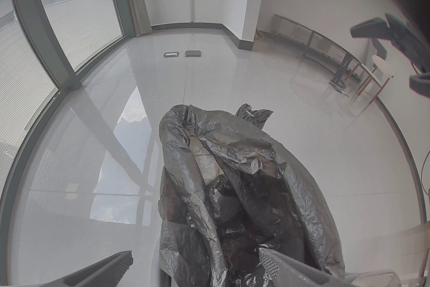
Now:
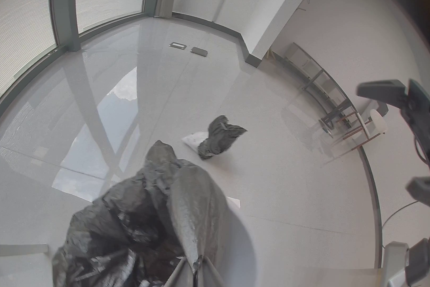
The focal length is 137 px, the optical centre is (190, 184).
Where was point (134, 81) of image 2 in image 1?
[138, 102]
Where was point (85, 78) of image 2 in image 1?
[93, 110]
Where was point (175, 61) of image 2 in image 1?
[171, 69]
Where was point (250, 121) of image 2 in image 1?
[267, 103]
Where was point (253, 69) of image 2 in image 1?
[249, 52]
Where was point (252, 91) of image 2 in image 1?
[255, 74]
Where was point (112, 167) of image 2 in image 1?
[142, 184]
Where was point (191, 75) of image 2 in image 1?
[192, 77]
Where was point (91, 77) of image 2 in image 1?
[99, 107]
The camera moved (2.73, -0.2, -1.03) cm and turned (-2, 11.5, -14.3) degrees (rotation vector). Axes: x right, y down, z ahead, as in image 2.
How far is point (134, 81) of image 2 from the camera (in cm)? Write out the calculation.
Match in image 1: (138, 102)
Lens distortion: too large to triangulate
Estimated depth ≈ 49.5 cm
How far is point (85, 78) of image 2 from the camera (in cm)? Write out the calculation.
Match in image 1: (93, 110)
Lens distortion: too large to triangulate
Estimated depth ≈ 43.8 cm
